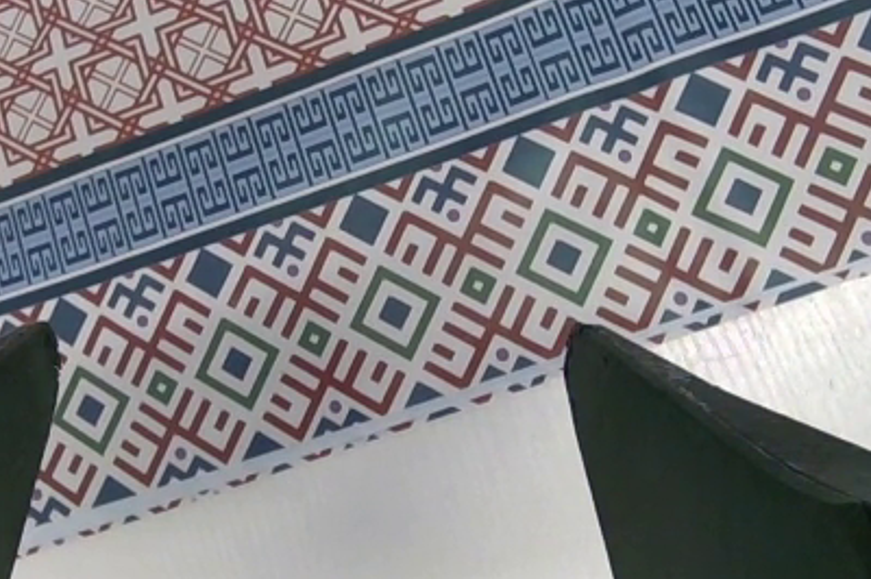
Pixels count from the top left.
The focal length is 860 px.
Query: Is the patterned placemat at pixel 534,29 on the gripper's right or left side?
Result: right
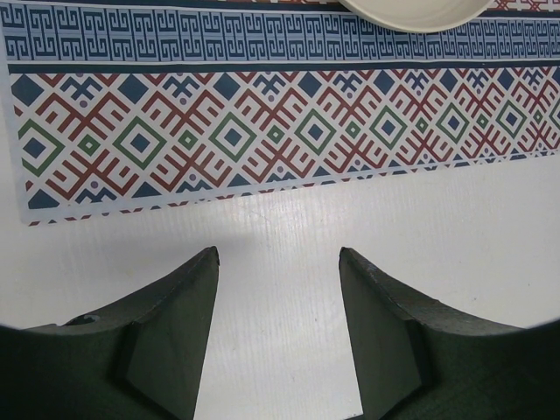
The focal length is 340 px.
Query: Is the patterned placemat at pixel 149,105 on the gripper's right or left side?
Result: left
